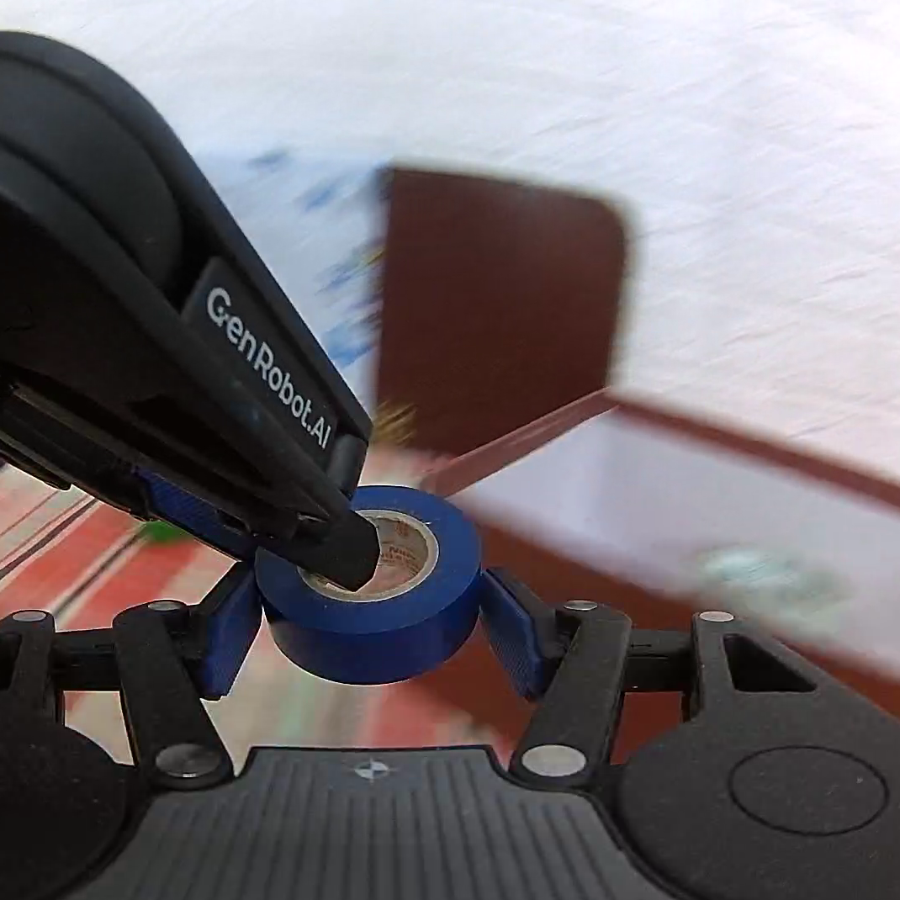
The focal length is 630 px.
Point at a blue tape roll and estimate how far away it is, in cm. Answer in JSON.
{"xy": [379, 634], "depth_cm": 10.9}
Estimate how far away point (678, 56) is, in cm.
40.5
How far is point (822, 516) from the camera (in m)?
0.268
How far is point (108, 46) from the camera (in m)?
0.455
